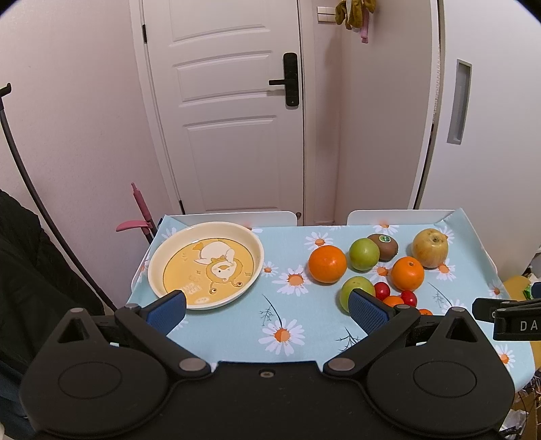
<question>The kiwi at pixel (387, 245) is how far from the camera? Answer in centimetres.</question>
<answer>Its depth is about 41.1 cm.</answer>
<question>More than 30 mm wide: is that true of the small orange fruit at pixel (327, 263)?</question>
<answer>yes</answer>
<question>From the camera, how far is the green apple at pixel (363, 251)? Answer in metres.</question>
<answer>I'd estimate 0.392 m.</answer>
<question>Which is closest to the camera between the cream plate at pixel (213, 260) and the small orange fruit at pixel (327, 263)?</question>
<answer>The nearer one is the small orange fruit.</answer>
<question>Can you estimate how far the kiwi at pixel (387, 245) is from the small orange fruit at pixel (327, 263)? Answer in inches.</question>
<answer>That's roughly 5.0 in.</answer>
